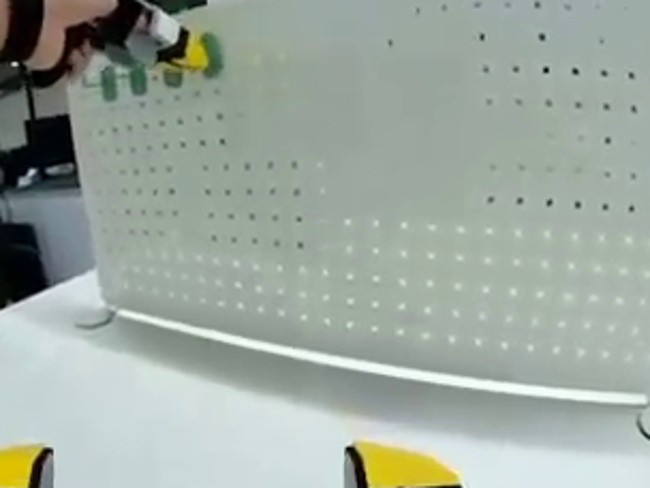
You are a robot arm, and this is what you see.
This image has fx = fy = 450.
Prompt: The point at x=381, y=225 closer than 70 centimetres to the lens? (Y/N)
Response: Y.

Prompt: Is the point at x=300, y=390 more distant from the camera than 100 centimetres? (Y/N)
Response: N.

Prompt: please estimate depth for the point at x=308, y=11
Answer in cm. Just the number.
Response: 36.4

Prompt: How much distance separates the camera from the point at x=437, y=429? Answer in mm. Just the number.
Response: 357

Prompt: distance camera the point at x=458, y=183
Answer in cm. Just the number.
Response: 36.6

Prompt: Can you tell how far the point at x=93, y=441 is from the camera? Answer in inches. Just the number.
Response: 12.9

